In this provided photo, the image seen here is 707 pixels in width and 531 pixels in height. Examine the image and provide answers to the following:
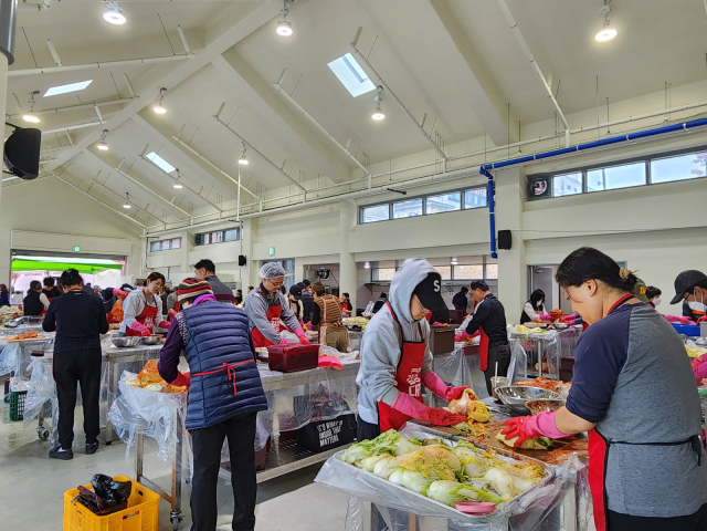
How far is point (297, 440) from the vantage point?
3.91 meters

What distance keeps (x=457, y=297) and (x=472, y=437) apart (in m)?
6.39

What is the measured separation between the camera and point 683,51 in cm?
728

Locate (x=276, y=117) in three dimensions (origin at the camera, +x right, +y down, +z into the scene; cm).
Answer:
(-188, -362, 1114)

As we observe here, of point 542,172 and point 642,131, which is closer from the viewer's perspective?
point 642,131

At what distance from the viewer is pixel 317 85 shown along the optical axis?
1022 cm

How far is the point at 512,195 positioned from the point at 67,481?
8.97 m

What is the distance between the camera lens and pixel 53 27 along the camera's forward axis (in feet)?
24.4

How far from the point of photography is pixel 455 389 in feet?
8.28

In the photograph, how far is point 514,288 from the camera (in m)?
9.77

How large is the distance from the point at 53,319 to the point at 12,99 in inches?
301

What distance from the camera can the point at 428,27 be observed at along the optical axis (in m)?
7.94

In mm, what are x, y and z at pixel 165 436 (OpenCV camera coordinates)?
(-1284, 1164, 3096)

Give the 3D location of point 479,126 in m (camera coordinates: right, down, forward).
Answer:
(2.82, -3.09, 10.13)

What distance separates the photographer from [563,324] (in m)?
7.95

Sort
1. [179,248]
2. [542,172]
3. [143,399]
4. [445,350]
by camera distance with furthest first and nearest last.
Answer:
[179,248], [542,172], [445,350], [143,399]

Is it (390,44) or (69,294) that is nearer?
(69,294)

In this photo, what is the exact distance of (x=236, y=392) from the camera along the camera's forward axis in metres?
2.58

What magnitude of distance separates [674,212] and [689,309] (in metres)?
2.77

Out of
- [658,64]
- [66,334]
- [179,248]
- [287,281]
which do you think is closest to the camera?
[66,334]

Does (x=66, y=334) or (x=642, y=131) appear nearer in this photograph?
(x=66, y=334)

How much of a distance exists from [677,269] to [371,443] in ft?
27.6

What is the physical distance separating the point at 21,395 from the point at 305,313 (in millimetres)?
5564
